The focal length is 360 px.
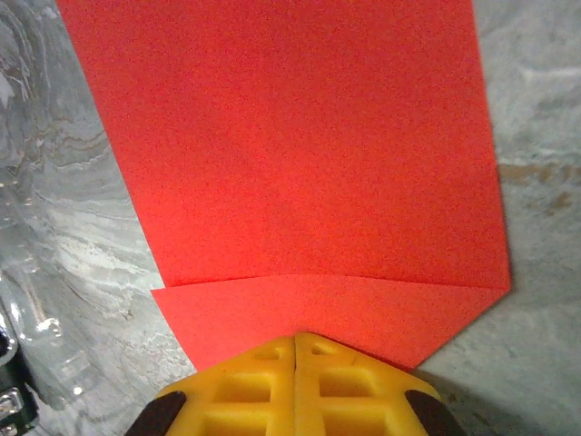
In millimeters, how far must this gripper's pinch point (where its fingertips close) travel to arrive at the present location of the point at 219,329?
29

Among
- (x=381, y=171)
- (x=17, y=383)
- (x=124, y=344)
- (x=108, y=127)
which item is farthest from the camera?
(x=17, y=383)

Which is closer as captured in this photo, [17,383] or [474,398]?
[474,398]

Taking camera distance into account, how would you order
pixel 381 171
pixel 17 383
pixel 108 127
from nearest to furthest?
pixel 381 171 < pixel 108 127 < pixel 17 383

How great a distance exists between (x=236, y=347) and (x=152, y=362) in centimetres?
7.9

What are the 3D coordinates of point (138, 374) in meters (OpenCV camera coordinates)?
(-0.079, 0.080, 0.181)

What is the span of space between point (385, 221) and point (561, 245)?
2.7 cm

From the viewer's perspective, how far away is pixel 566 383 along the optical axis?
0.057 meters

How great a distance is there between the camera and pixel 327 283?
0.255 feet

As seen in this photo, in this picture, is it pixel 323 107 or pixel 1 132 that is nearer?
pixel 323 107

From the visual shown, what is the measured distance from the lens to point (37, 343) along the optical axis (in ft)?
1.054

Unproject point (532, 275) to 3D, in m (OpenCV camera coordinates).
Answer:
(0.038, 0.009, 0.055)

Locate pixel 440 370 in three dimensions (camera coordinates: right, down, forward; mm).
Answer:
(30, 30, 71)

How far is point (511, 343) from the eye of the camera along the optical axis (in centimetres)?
6.0

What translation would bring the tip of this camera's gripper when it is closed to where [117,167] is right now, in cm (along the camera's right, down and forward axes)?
(-6.3, -5.4, 3.3)

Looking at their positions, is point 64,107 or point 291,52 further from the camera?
point 64,107

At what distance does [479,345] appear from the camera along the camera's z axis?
0.210 ft

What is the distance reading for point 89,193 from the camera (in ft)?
0.487

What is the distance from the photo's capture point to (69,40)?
0.392 ft

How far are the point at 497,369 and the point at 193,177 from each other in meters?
0.081

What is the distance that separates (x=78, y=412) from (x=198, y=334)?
27.1 cm

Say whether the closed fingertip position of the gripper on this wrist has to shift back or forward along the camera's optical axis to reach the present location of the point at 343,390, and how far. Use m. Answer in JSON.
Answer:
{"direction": "back", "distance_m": 0.021}

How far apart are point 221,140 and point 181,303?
0.203 feet

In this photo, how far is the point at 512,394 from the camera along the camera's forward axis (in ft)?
0.207

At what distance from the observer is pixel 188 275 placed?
112 millimetres

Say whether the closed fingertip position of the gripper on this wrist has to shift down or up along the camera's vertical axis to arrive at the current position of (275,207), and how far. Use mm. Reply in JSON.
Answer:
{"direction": "up", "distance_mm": 38}

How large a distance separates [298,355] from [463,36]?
0.219ft
